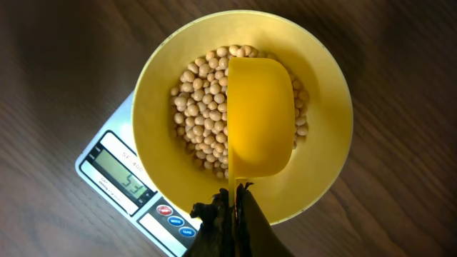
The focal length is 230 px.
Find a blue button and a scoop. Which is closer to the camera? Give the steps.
Blue button: pixel (186, 231), depth ≈ 20.9 cm
Scoop: pixel (260, 114), depth ≈ 10.0 cm
Depths: 10.0 < 20.9
Closer to the camera: scoop
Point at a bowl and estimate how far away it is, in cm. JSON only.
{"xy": [286, 192], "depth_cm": 14.5}
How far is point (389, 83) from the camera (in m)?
0.193
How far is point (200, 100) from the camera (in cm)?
15.0
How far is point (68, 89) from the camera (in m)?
0.212
